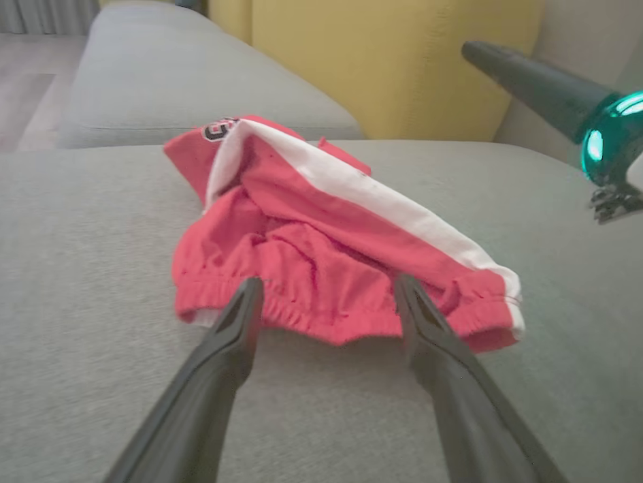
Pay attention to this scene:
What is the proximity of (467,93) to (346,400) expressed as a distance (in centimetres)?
70.2

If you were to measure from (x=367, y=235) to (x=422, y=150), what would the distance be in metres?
0.33

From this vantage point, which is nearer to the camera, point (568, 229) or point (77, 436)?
point (77, 436)

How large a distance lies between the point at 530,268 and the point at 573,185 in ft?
0.95

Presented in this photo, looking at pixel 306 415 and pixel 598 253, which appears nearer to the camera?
pixel 306 415

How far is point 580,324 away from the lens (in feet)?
0.80

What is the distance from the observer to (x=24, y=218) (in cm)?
23.9

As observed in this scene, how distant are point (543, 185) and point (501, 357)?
1.122 feet

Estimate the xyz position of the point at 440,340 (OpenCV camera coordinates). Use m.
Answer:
(0.028, 0.023, 0.076)

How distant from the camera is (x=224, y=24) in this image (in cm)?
176.0

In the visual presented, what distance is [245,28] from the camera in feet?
4.89

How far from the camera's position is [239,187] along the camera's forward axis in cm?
23.3

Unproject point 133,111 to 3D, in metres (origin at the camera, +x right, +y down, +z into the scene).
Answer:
(-0.303, -0.209, 0.541)

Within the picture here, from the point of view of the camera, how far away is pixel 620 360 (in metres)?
0.23

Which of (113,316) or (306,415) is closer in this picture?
(306,415)

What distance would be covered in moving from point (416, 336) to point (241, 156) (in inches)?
7.33

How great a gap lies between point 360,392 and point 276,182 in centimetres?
13.5

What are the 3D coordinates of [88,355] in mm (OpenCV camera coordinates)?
(-118, 58, 165)

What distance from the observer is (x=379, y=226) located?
20.1 centimetres

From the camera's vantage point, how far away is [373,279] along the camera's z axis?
0.19m

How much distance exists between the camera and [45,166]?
0.31 m

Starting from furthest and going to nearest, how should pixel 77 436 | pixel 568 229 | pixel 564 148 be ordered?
pixel 564 148
pixel 568 229
pixel 77 436

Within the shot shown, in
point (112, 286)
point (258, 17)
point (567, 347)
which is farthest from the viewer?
point (258, 17)
